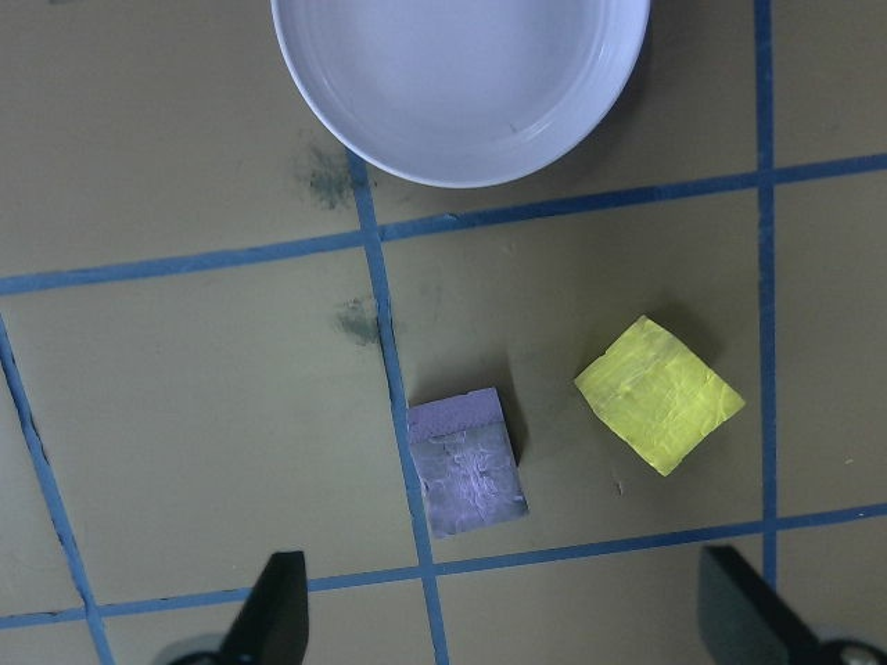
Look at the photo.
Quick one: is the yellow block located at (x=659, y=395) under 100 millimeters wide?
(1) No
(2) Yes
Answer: (2)
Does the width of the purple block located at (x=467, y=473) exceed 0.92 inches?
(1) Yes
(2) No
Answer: (1)
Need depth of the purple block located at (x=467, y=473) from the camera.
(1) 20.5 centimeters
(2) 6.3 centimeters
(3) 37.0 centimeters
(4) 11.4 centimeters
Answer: (3)
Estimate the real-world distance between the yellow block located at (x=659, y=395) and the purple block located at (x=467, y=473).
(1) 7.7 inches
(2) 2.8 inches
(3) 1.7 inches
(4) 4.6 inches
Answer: (4)
